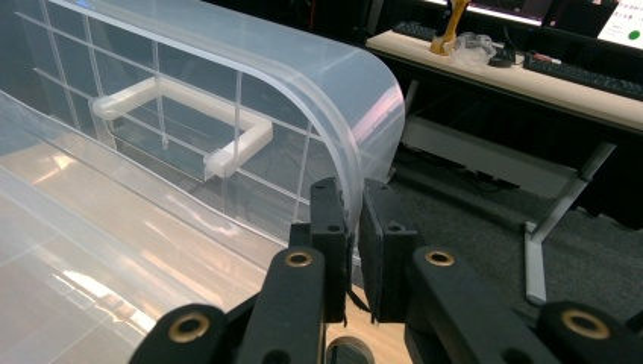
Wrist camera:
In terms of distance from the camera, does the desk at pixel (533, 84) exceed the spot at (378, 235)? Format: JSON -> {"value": true}
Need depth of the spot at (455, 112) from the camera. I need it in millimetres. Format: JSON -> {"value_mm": 1620}
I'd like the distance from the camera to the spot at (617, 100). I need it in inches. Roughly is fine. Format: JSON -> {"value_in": 37}
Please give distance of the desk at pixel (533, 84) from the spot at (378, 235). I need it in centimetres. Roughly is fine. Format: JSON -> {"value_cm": 108}
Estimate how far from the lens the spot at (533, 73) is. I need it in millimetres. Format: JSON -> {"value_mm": 1044}
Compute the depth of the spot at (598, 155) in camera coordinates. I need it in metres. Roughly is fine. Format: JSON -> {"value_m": 1.21}
